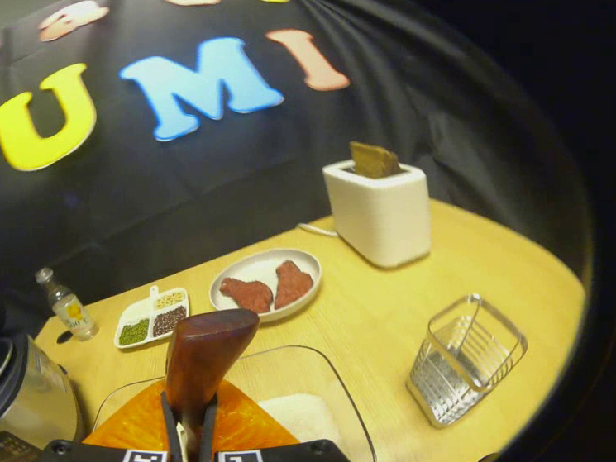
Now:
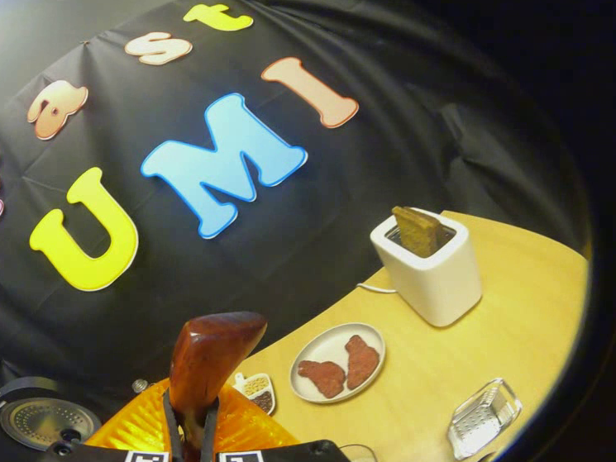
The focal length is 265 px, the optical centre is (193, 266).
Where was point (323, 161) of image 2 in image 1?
[296, 110]
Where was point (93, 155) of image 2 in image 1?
[83, 56]
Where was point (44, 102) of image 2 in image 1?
[62, 15]
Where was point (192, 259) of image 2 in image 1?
[139, 157]
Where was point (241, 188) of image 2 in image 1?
[209, 107]
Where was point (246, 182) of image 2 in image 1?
[216, 103]
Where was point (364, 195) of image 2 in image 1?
[326, 148]
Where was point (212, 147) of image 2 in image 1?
[195, 69]
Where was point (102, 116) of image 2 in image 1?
[109, 30]
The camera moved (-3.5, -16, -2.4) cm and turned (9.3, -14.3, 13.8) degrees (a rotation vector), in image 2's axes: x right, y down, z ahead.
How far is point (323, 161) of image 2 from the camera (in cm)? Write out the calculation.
In image 1: (296, 110)
Lens distortion: too large to triangulate
Depth ≈ 59.8 cm
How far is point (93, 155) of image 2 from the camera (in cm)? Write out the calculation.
In image 1: (83, 56)
Lens distortion: too large to triangulate
Depth ≈ 67.7 cm
